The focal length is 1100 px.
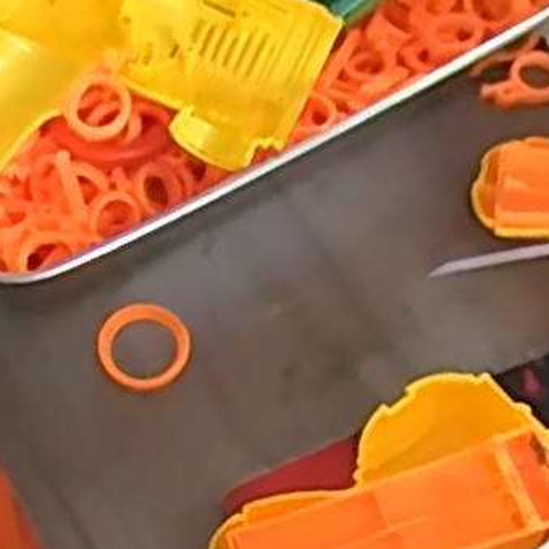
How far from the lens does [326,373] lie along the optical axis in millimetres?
422

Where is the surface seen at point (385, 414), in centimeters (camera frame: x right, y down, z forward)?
(3.8, 4.9, 38.7)

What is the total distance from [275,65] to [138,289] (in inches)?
4.07

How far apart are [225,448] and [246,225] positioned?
10.2 cm

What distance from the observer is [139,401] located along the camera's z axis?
16.05 inches

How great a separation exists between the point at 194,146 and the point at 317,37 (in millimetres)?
66

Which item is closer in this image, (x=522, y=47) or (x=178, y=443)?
(x=178, y=443)

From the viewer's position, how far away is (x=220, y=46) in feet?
1.447

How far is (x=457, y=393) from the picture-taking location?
1.272ft

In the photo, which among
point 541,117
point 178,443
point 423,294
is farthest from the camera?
point 541,117

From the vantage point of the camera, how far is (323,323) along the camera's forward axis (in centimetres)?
43.3

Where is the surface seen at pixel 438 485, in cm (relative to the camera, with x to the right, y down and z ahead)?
(5.4, 7.1, 37.3)

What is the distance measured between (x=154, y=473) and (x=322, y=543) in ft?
0.214

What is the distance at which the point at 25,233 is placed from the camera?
0.402 metres

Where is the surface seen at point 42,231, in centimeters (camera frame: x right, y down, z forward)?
(-8.6, -1.6, 40.3)

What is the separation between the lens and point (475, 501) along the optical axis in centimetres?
37.0

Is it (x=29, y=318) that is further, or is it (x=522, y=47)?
(x=522, y=47)

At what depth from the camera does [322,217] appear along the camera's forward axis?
0.458 metres

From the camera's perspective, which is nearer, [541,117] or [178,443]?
[178,443]

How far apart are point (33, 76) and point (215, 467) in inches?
6.40

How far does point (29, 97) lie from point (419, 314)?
172 mm

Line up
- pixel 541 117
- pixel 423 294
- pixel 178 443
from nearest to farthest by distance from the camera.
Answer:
pixel 178 443
pixel 423 294
pixel 541 117

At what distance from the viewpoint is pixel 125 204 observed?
42.3 centimetres
